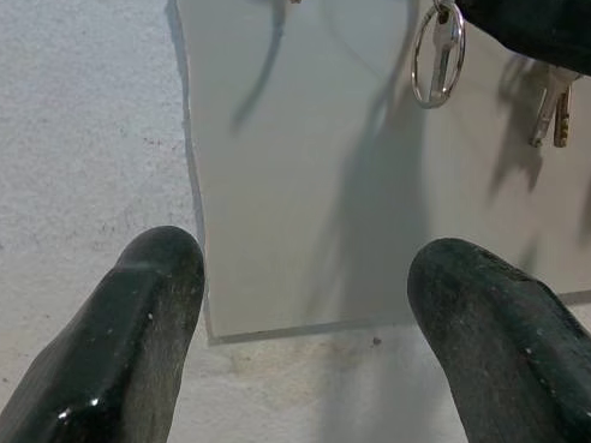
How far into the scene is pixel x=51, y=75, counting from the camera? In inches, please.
Pixel x=51, y=75 sits about 8.2 inches away.
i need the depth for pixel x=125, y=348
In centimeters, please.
It's roughly 6.2 centimeters from the lens.
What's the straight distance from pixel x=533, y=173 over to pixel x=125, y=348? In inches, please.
About 9.6 inches apart.
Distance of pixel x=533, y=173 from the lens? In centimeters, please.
Estimated at 25.6 centimeters.
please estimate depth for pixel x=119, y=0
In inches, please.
Maybe 7.9 inches.
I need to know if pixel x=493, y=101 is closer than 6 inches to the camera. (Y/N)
N
